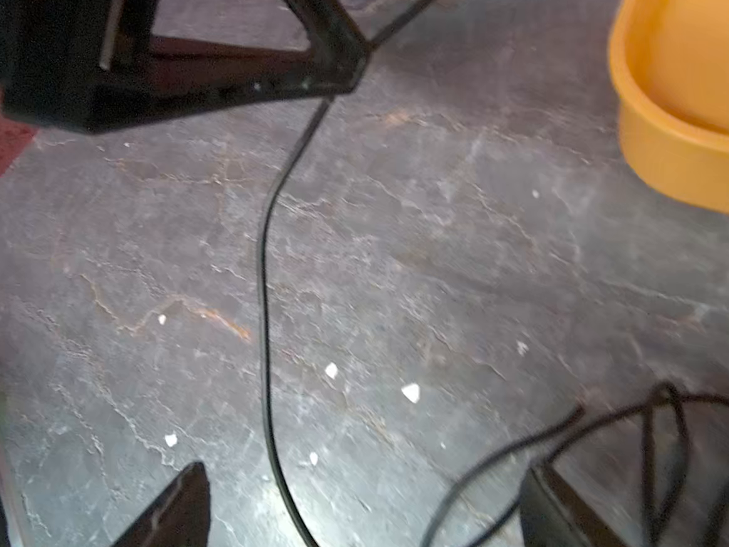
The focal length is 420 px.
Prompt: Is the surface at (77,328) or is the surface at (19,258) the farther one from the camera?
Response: the surface at (19,258)

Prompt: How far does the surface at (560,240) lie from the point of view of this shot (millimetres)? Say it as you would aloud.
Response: two hundred twenty-one millimetres

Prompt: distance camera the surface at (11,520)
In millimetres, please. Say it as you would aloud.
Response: three hundred one millimetres

